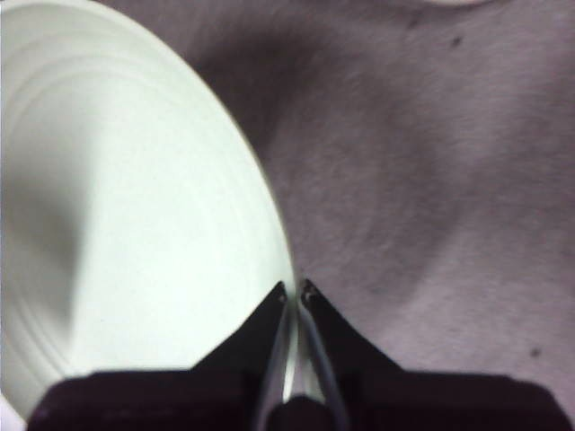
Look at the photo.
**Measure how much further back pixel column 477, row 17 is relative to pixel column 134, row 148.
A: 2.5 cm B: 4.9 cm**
B

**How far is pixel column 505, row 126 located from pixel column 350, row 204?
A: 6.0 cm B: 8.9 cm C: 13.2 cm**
B

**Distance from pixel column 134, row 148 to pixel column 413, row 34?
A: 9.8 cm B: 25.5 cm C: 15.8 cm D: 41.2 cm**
C

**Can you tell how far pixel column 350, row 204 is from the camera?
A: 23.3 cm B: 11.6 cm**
A

